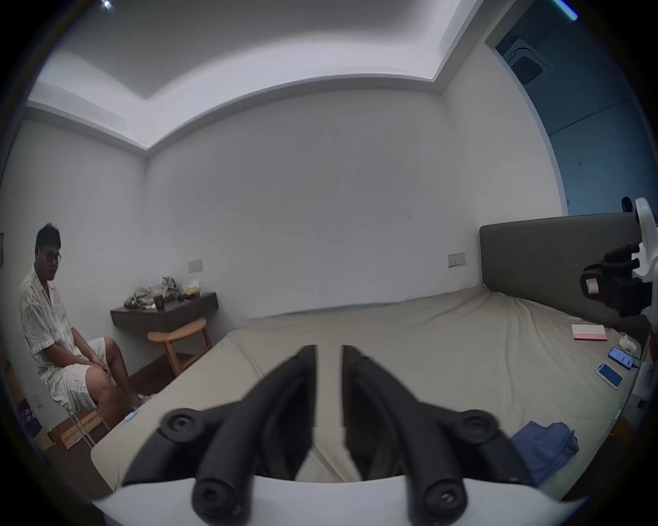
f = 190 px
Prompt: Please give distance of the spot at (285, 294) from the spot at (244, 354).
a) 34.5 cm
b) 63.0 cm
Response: b

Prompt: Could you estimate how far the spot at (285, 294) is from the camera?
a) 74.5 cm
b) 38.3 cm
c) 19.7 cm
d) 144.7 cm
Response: d

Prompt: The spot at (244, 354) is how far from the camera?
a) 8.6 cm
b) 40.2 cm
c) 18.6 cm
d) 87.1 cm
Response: d

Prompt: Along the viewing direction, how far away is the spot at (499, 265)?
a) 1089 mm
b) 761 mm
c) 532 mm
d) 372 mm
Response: a

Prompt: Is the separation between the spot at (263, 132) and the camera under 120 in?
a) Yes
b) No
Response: a

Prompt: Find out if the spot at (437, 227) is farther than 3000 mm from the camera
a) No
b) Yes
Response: a

